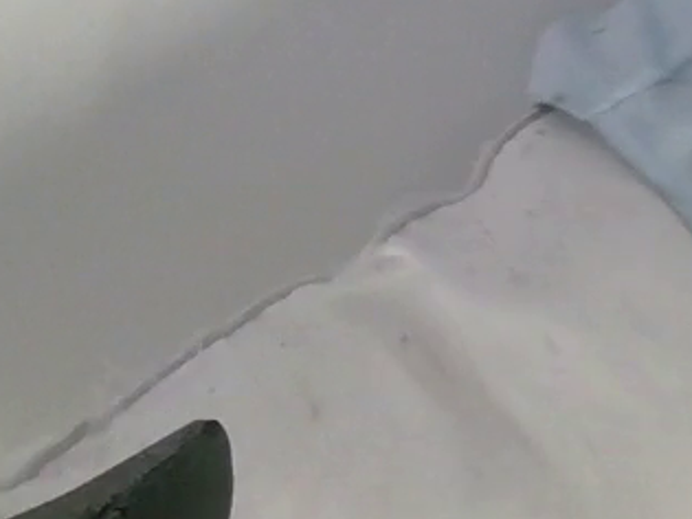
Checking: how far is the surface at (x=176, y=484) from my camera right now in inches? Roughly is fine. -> 5 in, roughly.
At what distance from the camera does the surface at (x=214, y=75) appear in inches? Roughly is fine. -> About 15 in from the camera.
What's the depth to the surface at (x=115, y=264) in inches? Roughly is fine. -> Close to 14 in.
